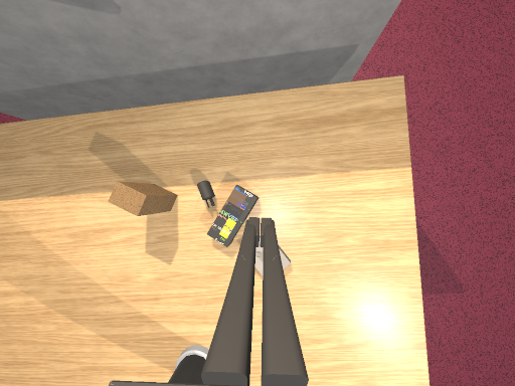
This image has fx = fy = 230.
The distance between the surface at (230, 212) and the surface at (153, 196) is 148 millimeters.
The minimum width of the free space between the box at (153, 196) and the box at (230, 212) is 104 millimeters.
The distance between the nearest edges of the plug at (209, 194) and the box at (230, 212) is 19 millimeters.
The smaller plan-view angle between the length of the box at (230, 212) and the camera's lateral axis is 59 degrees.
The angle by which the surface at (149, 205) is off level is 90 degrees.
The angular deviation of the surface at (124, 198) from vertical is 90 degrees.
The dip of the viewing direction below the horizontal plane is 84 degrees.
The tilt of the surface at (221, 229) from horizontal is 0 degrees.
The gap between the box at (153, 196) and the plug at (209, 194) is 58 millimeters.
